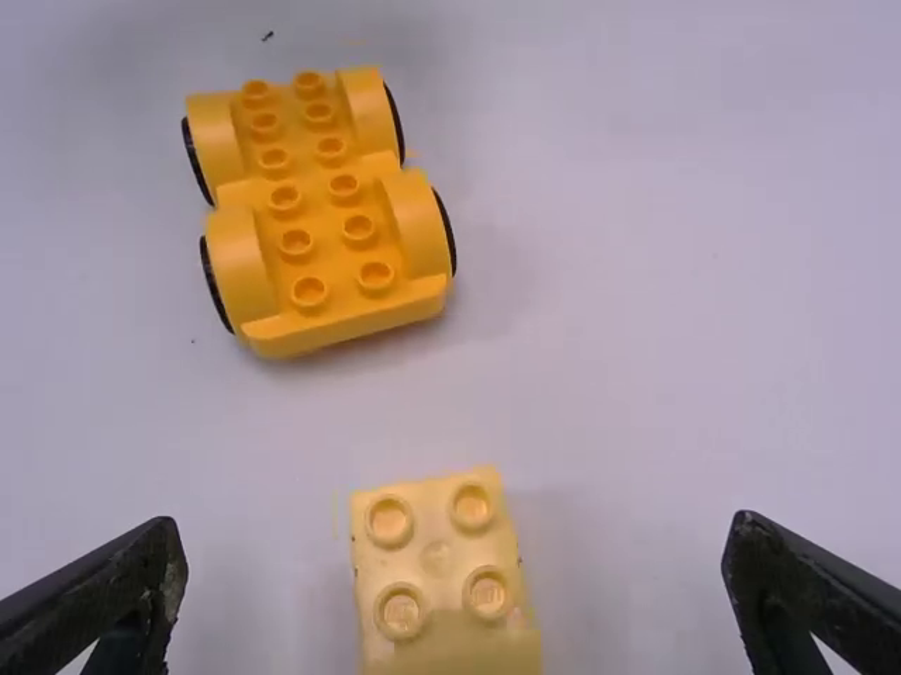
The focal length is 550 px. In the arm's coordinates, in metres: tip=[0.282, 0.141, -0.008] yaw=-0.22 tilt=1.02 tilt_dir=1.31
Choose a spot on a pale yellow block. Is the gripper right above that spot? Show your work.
Pale yellow block: pixel (439, 564)
Going straight down, the gripper lands at: (453, 556)
Error right in the picture ≈ -0.003 m
Error up in the picture ≈ -0.001 m
Picture right, in the arm's axes = (cos(yaw), sin(yaw)) = (cos(-0.22), sin(-0.22)) = (0.976, -0.218)
Picture up, in the arm's axes = (-sin(yaw), cos(yaw)) = (0.218, 0.976)
Move = error right * picture right + error up * picture up = -0.003 * (0.976, -0.218) + (-0.001) * (0.218, 0.976) = (-0.003, 0.000) m
New position = tip + move = (0.282, 0.141) + (-0.003, 0.000) = (0.279, 0.141) m
Distance to move = sqrt((-0.003)^2 + 0.000^2) = 0.003 m
Lined up (within 0.02 m)? 0.003 < 0.02, so yes
